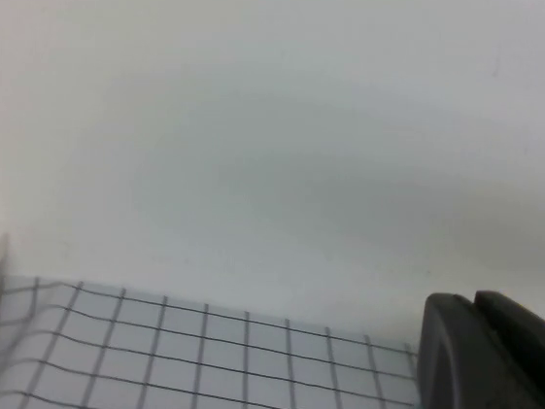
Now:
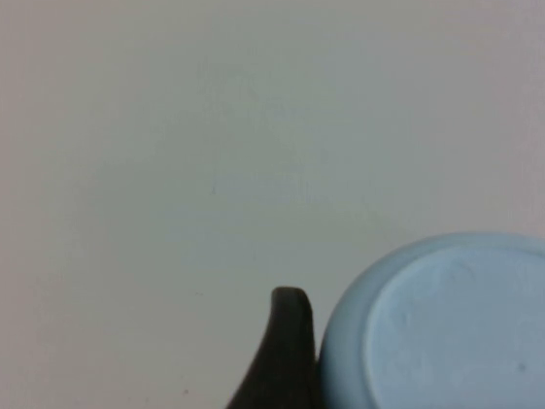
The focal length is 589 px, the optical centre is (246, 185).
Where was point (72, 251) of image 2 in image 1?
[352, 128]
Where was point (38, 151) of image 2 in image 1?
[336, 30]
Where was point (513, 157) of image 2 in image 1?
out of view
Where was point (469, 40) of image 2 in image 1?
out of view
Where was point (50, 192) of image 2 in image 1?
[340, 70]
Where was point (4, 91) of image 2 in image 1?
out of view
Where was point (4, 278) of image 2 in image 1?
[293, 145]
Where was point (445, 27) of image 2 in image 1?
out of view
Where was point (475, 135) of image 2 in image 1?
out of view
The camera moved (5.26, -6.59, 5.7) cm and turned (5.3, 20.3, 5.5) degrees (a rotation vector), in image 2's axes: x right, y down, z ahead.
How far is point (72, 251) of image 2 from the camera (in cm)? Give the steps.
Match in image 1: (352, 128)
Lens distortion: small
Without the rotation = (352, 128) rotated by (-5.3, -20.3, -5.5) degrees = (138, 183)
Parallax in y = 183 − 251 = -68 px
Pixels from centre = 183 − 185 = -2 px
Depth = (focal length × move down − pixels from centre × move ahead) / parallax = (589 × (-6.59) − (-2) × 5.7) / (-68) = (-3881.51 − (-11.4)) / (-68) = -3870.11 / (-68) = 56.9 cm
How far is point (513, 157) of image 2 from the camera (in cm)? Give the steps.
Match in image 1: out of view, so can't triangulate
Estimated depth ≈ 72.9 cm
